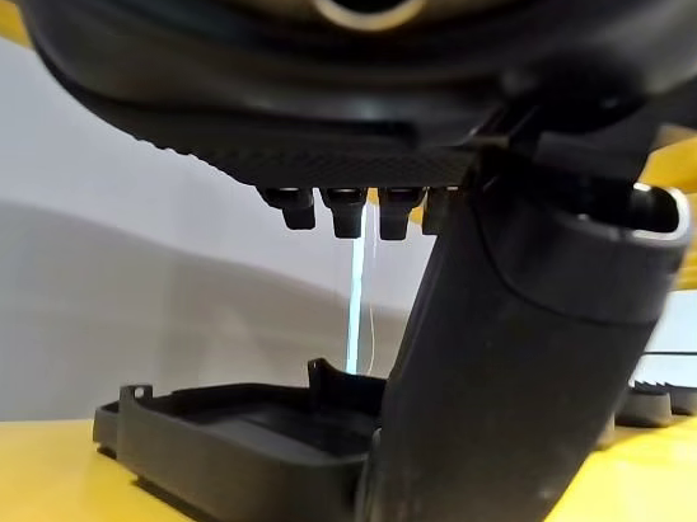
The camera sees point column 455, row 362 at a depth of 66 millimetres.
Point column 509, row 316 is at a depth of 59 millimetres.
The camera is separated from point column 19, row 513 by 105 millimetres.
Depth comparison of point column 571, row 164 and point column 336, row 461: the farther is point column 336, row 461.
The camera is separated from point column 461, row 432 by 67 millimetres.
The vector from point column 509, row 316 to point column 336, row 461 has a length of 60 millimetres.
